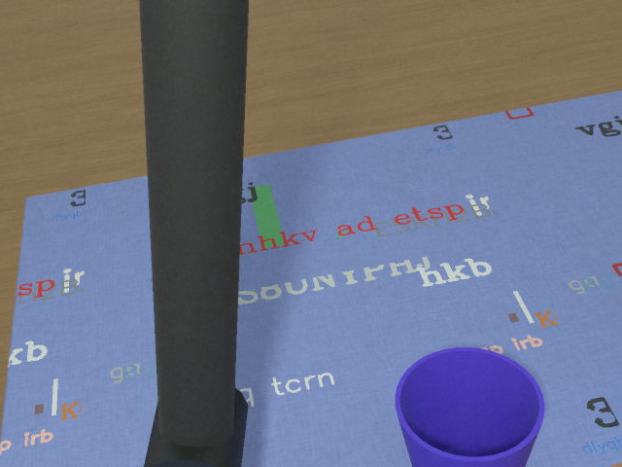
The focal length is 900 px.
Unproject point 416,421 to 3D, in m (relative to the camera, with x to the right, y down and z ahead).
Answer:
(0.066, 0.118, 0.568)

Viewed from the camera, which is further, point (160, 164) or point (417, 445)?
point (417, 445)

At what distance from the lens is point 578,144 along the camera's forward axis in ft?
2.825

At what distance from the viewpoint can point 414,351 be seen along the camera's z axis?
67.4 centimetres

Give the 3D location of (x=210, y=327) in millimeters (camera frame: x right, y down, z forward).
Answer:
(-47, 43, 416)

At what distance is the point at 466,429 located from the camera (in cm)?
59.3

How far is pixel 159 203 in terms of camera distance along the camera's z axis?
0.374 meters

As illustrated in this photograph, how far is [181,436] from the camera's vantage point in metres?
0.465

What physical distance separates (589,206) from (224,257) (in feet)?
1.584

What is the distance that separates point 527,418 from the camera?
546 millimetres

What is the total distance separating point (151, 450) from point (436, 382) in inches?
7.43

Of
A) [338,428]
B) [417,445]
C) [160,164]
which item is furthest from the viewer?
[338,428]

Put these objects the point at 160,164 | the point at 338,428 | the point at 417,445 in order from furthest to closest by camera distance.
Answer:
the point at 338,428
the point at 417,445
the point at 160,164

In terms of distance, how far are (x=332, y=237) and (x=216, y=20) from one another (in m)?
0.476

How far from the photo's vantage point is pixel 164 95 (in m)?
0.338

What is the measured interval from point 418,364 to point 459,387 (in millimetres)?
39

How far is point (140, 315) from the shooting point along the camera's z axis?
729 millimetres

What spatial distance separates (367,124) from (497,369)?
1.654 meters

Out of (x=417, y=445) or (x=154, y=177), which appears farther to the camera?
(x=417, y=445)

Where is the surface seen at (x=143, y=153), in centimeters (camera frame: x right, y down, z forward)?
(-40.5, -19.4, 216.5)

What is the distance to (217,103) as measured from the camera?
0.340 m

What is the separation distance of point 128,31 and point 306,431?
89.00 inches
